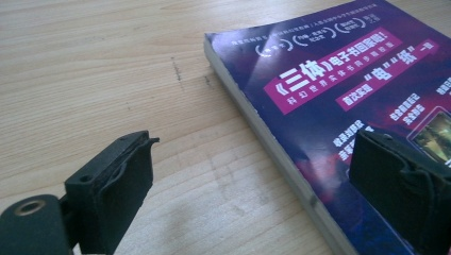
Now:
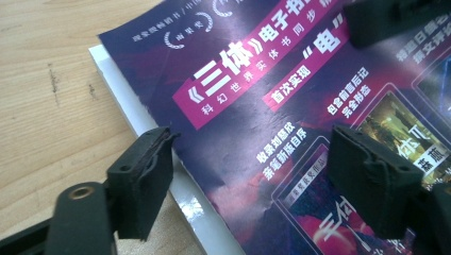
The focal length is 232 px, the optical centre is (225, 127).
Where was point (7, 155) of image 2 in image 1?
[152, 125]
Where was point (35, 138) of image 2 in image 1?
[170, 114]
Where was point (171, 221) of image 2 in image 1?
[283, 191]
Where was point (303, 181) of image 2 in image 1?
hidden
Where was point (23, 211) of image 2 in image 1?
[170, 168]
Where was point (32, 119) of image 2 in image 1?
[166, 99]
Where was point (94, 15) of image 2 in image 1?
[201, 19]
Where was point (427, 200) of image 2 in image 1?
on the gripper
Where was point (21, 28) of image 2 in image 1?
[148, 27]
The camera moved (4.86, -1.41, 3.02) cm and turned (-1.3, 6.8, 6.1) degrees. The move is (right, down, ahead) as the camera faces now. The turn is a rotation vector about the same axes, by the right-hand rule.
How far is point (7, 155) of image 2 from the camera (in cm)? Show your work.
Match in image 1: (152, 125)
Lens distortion: small
With the camera's turn undone = (152, 125) rotated by (1.3, -6.8, -6.1) degrees = (120, 129)
Disparity in x = 120 − 7 = 113 px
Pixels from centre = 120 − 225 = -105 px
Depth = (focal length × move right − pixels from centre × move ahead) / disparity = (232 × 4.86 − (-105) × 3.02) / 113 = (1127.52 − (-317.1)) / 113 = 1444.62 / 113 = 12.8 cm
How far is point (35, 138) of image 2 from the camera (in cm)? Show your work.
Match in image 1: (170, 114)
Lens distortion: small
With the camera's turn undone = (170, 114) rotated by (1.3, -6.8, -6.1) degrees = (138, 116)
Disparity in x = 138 − 35 = 103 px
Pixels from centre = 138 − 225 = -87 px
Depth = (focal length × move right − pixels from centre × move ahead) / disparity = (232 × 4.86 − (-87) × 3.02) / 103 = (1127.52 − (-262.74)) / 103 = 1390.26 / 103 = 13.5 cm
